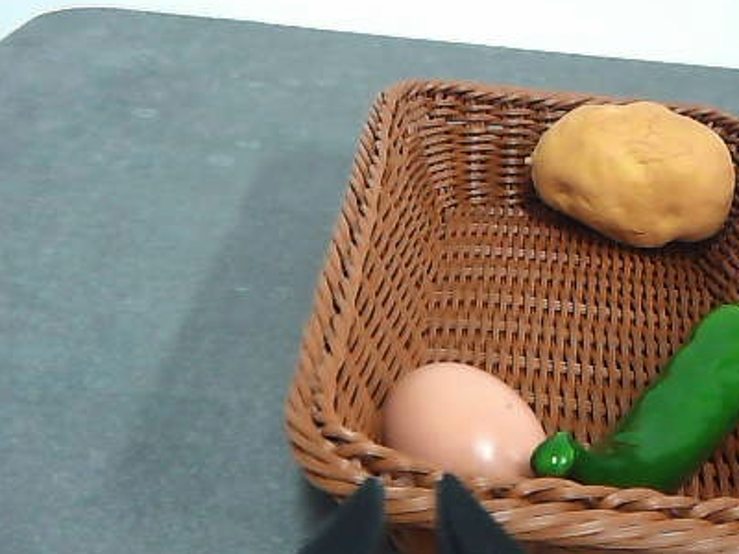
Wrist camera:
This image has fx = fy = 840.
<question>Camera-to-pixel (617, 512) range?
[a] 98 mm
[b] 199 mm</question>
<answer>b</answer>
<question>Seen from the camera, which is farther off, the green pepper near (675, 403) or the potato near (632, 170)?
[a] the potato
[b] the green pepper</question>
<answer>a</answer>
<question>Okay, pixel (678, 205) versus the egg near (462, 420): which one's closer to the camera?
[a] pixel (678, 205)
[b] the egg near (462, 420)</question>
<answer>b</answer>
